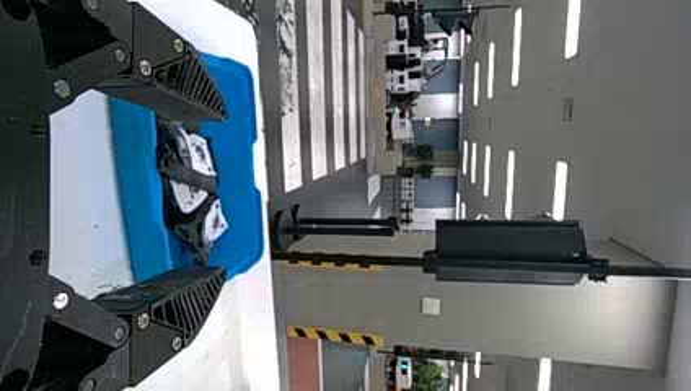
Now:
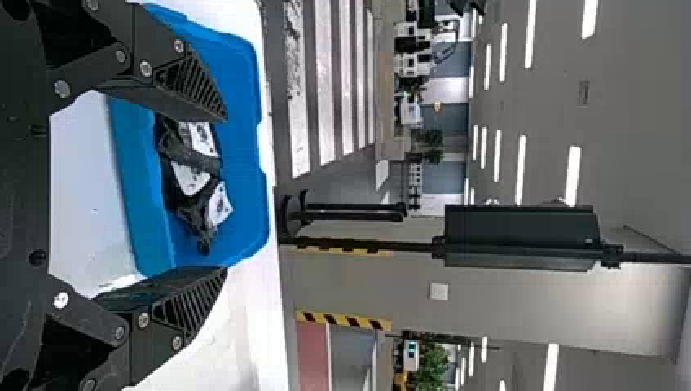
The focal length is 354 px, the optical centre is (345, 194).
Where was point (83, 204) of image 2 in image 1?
[86, 222]
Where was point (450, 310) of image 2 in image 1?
[442, 325]
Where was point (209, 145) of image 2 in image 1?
[207, 165]
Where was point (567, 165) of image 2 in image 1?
[555, 180]
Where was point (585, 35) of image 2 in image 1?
[568, 54]
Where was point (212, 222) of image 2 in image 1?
[208, 238]
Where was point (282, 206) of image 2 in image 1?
[275, 220]
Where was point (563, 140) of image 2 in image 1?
[550, 155]
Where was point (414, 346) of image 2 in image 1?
[407, 362]
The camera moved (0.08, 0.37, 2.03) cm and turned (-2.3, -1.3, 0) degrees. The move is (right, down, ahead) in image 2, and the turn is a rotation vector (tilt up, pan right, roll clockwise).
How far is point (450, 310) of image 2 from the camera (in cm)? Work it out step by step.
Same point in image 1: (442, 325)
Lens distortion: small
Without the rotation = (442, 325) rotated by (2.3, 1.3, 0) degrees = (449, 310)
Shift in x = 449 - 450 = -1 px, too small to triangulate
Estimated depth ≈ 262.7 cm
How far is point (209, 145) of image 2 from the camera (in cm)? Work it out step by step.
Same point in image 1: (207, 165)
Lens distortion: small
Without the rotation = (207, 165) rotated by (2.3, 1.3, 0) degrees = (216, 151)
Shift in x = 216 - 209 = 7 px, too small to triangulate
Estimated depth ≈ 43.7 cm
